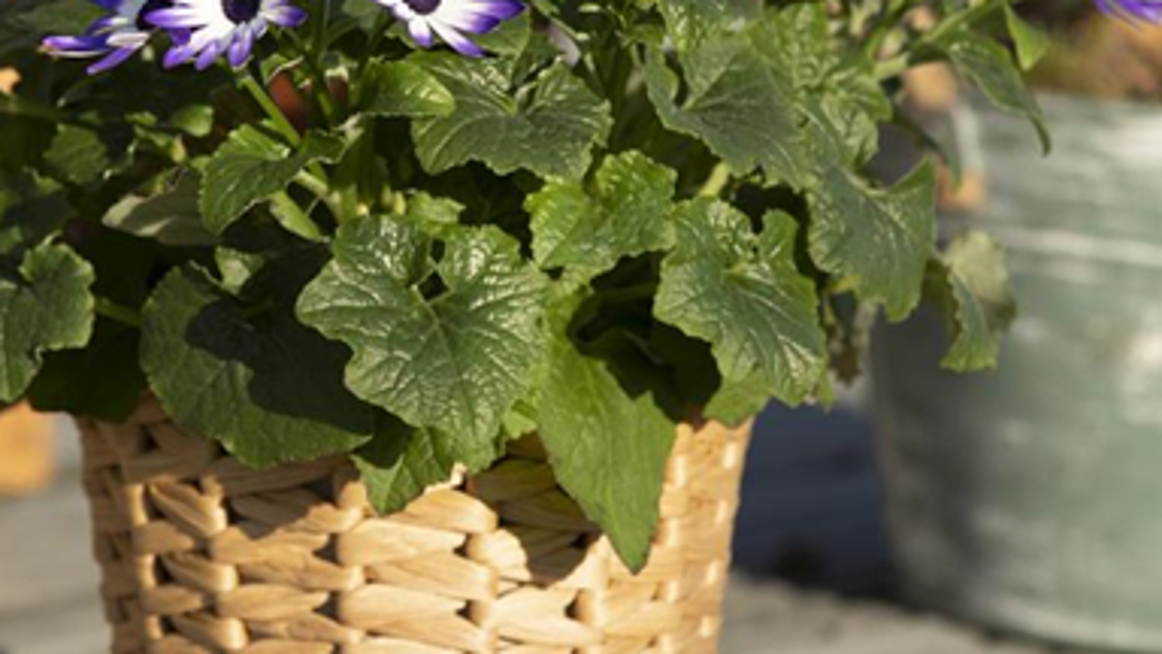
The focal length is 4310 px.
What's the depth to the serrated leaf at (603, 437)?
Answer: 90.3 cm or so.
